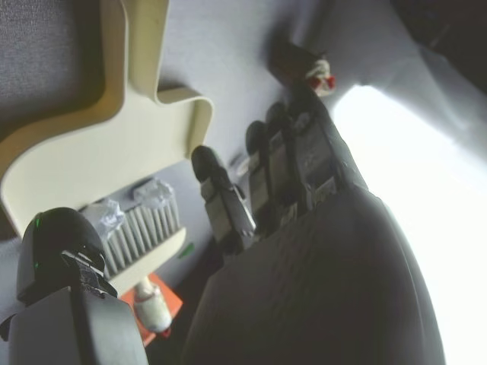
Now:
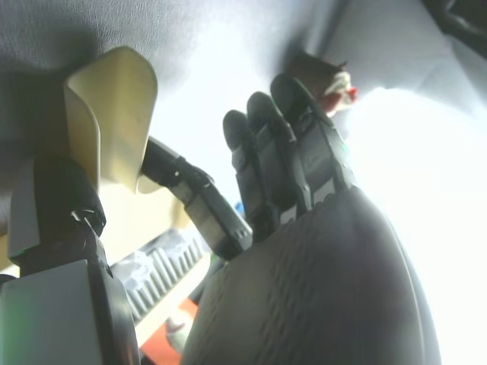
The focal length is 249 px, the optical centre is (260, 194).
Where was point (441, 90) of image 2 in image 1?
[409, 87]
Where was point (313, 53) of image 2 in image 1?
[299, 44]
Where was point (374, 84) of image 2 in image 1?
[352, 80]
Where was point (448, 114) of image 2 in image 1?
[415, 110]
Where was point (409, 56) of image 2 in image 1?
[382, 55]
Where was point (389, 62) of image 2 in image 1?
[366, 60]
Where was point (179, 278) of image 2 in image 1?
[153, 246]
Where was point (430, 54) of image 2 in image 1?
[400, 54]
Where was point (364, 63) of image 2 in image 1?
[344, 60]
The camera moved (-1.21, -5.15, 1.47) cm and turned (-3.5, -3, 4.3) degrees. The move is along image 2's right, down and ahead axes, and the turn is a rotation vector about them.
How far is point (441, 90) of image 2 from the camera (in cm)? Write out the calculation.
In image 1: (409, 87)
Lens distortion: small
With the camera's turn undone = (409, 87) rotated by (3.5, 3, -4.3) degrees = (423, 52)
Disparity in y = 52 - 90 = -38 px
Pixels from centre = 52 - 194 = -142 px
Depth = (focal length * move down - pixels from centre * move ahead) / disparity = (249 * (-5.15) - (-142) * 1.47) / (-38) = (-1282.35 - (-208.74)) / (-38) = -1073.61 / (-38) = 28.3 cm
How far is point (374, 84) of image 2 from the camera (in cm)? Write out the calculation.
In image 1: (352, 80)
Lens distortion: small
With the camera's turn undone = (352, 80) rotated by (3.5, 3, -4.3) degrees = (360, 51)
Disparity in y = 51 - 84 = -33 px
Pixels from centre = 51 - 194 = -143 px
Depth = (focal length * move down - pixels from centre * move ahead) / disparity = (249 * (-5.15) - (-143) * 1.47) / (-33) = (-1282.35 - (-210.21)) / (-33) = -1072.14 / (-33) = 32.5 cm
